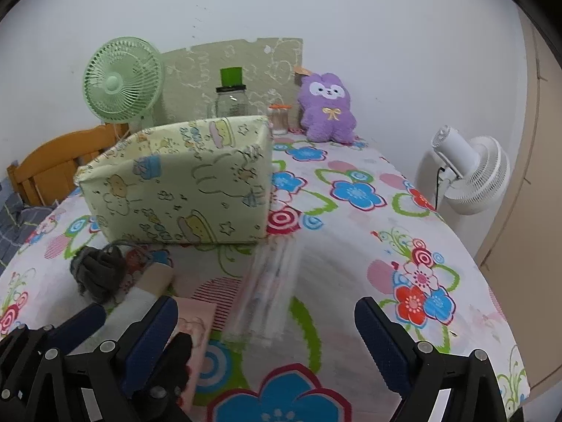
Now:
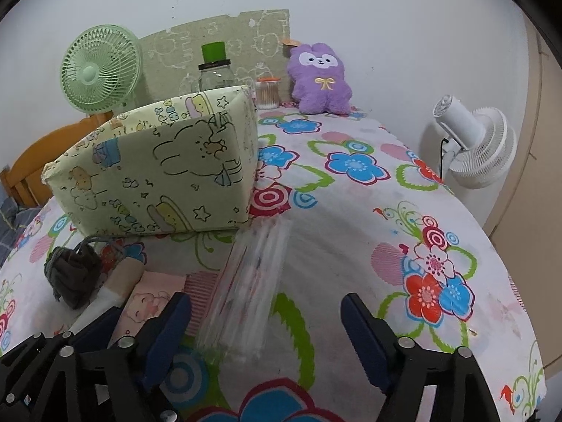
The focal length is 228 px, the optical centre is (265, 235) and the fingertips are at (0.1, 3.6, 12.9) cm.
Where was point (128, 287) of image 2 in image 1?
[161, 288]
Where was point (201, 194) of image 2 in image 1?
[229, 212]
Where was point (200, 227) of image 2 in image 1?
[223, 240]
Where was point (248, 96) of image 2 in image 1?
[268, 127]
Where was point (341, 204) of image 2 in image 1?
[343, 227]
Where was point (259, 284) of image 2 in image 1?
[279, 288]
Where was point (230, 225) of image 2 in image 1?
[250, 239]
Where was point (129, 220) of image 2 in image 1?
[158, 228]
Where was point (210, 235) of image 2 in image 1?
[231, 248]
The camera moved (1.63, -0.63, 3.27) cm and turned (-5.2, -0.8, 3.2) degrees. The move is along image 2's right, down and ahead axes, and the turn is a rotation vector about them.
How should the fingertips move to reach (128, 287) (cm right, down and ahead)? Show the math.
Same point in image 1: (161, 288)
Lens distortion: too large to triangulate
Depth by eye ~ 14.3 cm
Right of the camera ~ -10.2 cm
Down from the camera ~ 3.9 cm
Offset = (right, down, depth) - fingertips = (-10.2, 3.9, 14.3) - (0.1, 3.6, 12.9) = (-10.3, 0.3, 1.4) cm
If I closed now, would that point be between the fingertips? no
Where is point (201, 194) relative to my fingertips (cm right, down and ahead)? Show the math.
Same point in image 1: (229, 212)
Lens distortion: small
Corrected for the turn = (229, 212) rotated by (5.2, 0.8, -3.2) degrees = (230, 193)
Parallax in x = 230 - 201 = 29 px
Pixels from centre = 230 - 265 = -35 px
Depth = (focal length * move right - pixels from centre * move ahead) / parallax = (228 * 1.63 - (-35) * 3.27) / 29 = (371.64 - (-114.45)) / 29 = 486.09 / 29 = 16.8 cm
Right of the camera ~ -4.9 cm
Down from the camera ~ -3.1 cm
Offset = (right, down, depth) - fingertips = (-4.9, -3.1, 16.8) - (0.1, 3.6, 12.9) = (-5.0, -6.7, 3.9) cm
If I closed now, would that point be between the fingertips? no
